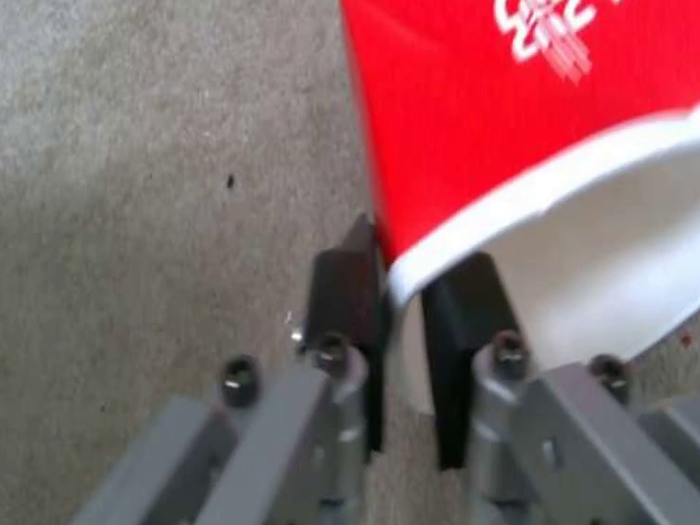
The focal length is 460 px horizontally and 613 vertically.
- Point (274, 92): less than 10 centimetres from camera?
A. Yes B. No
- B
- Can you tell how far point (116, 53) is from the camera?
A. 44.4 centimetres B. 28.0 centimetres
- B
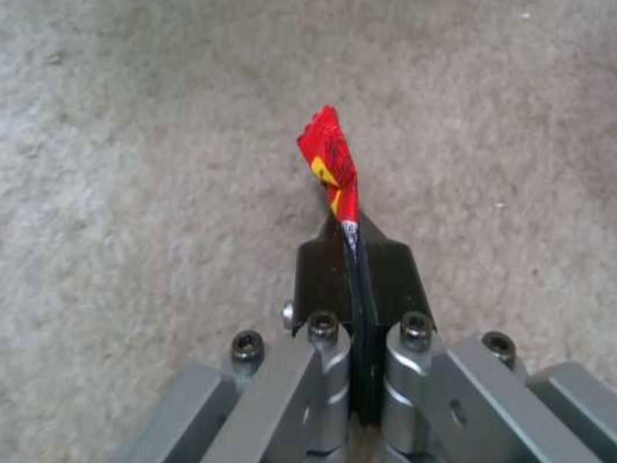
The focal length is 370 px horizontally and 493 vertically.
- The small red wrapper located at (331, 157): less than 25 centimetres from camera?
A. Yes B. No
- A
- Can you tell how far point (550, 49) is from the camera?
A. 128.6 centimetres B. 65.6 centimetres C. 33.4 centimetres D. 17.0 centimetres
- D
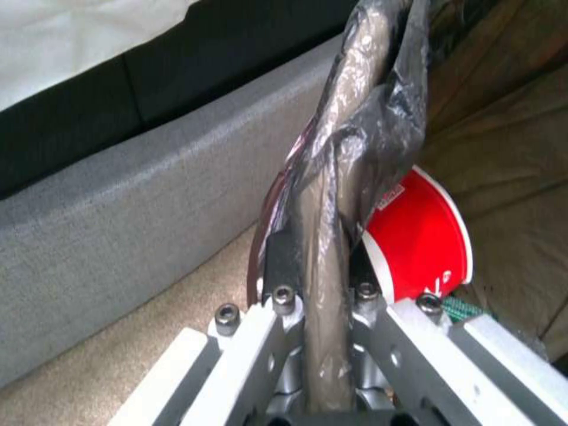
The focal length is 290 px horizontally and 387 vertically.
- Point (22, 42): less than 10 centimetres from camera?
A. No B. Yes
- A
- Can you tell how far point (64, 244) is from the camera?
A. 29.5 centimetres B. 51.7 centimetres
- A
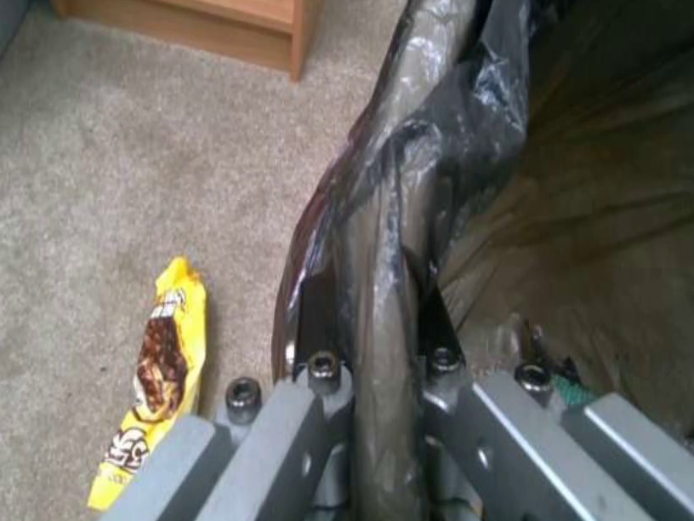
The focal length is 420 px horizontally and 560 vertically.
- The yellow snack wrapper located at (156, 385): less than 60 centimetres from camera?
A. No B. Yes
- B
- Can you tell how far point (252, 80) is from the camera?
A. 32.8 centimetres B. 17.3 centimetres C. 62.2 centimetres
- C
